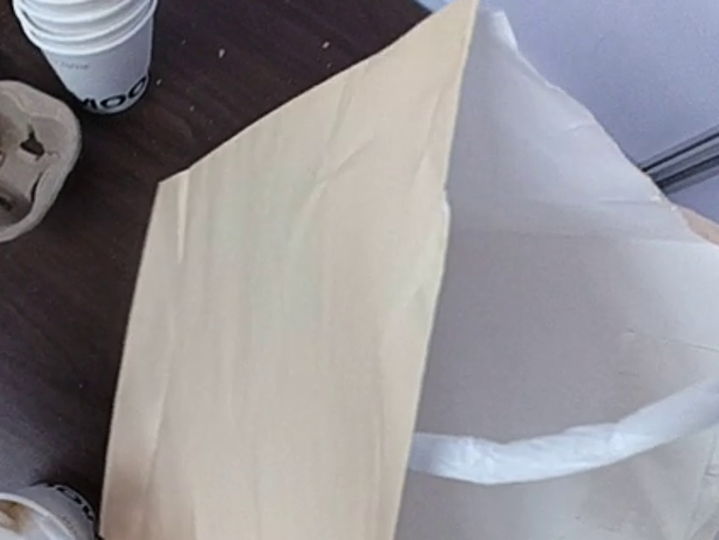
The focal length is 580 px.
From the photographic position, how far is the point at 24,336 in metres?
0.35

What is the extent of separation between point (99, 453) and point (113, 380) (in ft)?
0.17

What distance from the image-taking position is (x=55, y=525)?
235mm

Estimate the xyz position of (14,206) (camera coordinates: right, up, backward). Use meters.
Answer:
(-0.247, 0.048, -0.363)

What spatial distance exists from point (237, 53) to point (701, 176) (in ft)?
1.35

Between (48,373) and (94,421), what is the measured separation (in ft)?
0.15

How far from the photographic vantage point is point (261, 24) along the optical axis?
44.3cm

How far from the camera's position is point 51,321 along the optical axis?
361 millimetres

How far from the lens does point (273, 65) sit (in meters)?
0.44

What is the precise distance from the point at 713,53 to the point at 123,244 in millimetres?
474

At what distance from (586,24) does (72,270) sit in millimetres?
452

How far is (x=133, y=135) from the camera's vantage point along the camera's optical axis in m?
0.40

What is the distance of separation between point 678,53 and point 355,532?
466 millimetres

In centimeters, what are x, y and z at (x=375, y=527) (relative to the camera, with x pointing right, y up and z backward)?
(0.3, -4.0, -8.4)

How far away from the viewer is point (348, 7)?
0.47 metres

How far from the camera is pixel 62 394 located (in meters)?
0.35

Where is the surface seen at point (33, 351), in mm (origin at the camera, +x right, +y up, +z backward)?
(-226, -54, -354)

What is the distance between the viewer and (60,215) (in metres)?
0.38
